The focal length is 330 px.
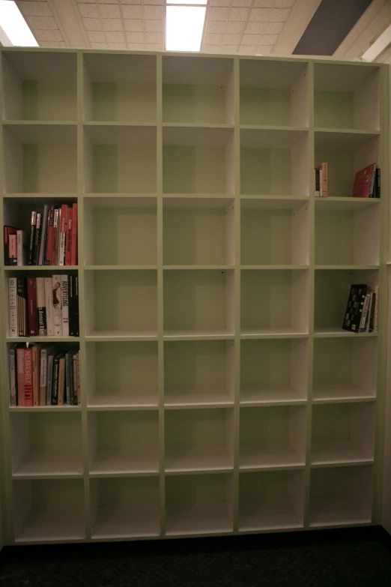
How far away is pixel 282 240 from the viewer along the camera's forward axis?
219cm

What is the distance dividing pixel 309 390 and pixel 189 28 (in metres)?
2.66

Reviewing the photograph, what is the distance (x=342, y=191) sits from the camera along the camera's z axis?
7.28ft

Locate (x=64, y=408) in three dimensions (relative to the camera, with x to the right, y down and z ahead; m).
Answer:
(-0.74, 0.65, 1.86)

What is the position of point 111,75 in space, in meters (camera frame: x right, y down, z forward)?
(-0.52, -1.33, 2.01)

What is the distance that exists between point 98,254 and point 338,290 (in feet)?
5.26

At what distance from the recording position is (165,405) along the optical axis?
189 centimetres

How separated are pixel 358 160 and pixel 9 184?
2181mm

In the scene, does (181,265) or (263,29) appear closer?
(181,265)

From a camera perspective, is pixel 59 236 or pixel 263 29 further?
pixel 263 29

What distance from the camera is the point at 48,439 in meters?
2.12

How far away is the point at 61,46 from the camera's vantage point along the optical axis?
2592mm

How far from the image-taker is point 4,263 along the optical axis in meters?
1.81

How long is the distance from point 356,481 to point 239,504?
78 centimetres

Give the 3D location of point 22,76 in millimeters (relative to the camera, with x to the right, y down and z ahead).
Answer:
(-1069, -1335, 2027)

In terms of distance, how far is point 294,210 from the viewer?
2156mm

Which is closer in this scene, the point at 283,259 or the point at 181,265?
the point at 181,265

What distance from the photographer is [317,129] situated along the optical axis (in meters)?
1.91

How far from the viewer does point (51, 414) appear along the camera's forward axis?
2.12 metres

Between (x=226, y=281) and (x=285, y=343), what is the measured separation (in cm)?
58

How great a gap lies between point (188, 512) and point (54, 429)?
101 cm
